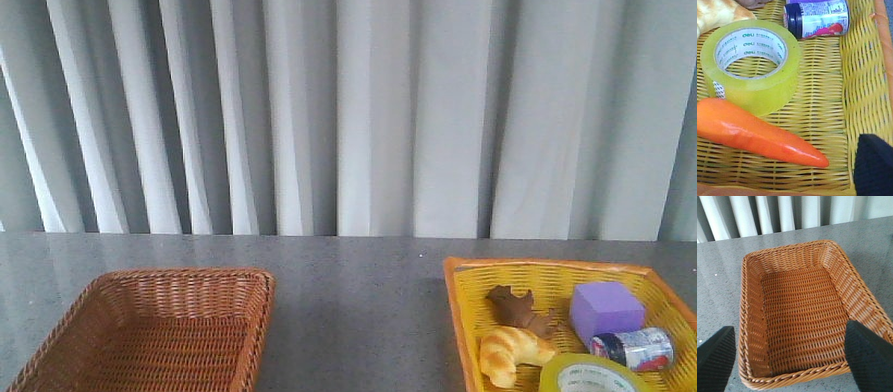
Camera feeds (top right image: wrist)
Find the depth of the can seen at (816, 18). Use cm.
39.5 centimeters
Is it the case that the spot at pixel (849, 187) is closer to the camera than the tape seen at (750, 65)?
yes
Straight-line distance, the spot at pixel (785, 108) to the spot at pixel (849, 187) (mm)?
106 millimeters
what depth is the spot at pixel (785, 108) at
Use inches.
14.2 inches
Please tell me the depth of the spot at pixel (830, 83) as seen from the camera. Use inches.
15.1 inches
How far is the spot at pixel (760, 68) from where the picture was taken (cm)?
39.7 centimeters
